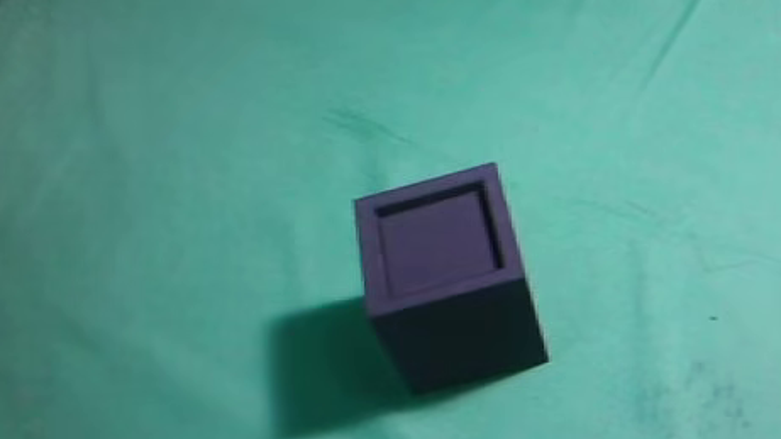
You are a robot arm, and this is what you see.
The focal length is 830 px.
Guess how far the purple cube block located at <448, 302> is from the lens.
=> 15.9 inches.
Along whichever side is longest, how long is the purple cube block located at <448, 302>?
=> 4.5 inches.
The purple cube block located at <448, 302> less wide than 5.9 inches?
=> Yep.
